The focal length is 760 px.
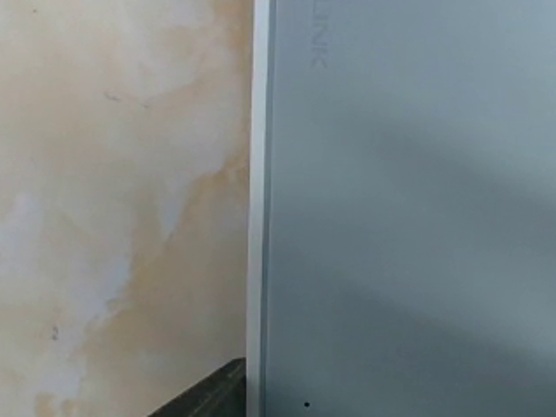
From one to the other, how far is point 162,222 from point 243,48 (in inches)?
1.46

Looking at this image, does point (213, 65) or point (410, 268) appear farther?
point (213, 65)

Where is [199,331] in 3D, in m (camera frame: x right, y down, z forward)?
(-0.015, 0.025, 0.157)

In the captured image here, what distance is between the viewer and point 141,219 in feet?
0.517

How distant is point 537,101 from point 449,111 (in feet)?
0.046

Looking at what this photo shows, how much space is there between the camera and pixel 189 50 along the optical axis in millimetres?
153

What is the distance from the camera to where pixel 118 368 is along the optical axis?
0.529 feet

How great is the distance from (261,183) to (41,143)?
0.176 ft

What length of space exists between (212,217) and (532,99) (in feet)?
0.220

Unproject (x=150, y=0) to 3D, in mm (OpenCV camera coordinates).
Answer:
(-22, -38, 154)

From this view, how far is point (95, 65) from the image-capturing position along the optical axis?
0.157 meters

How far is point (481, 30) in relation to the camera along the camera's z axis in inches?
4.66

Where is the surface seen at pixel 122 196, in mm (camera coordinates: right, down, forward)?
(-29, -2, 158)

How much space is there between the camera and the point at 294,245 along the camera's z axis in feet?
0.419

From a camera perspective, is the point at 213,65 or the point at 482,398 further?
the point at 213,65

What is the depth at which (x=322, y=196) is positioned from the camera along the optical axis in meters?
0.126

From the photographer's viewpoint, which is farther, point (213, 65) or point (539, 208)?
point (213, 65)

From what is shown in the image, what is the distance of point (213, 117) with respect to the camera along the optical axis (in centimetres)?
15.3

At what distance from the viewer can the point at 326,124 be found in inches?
4.92

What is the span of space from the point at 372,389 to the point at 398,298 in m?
0.016

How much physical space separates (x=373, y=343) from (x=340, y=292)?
0.010 meters
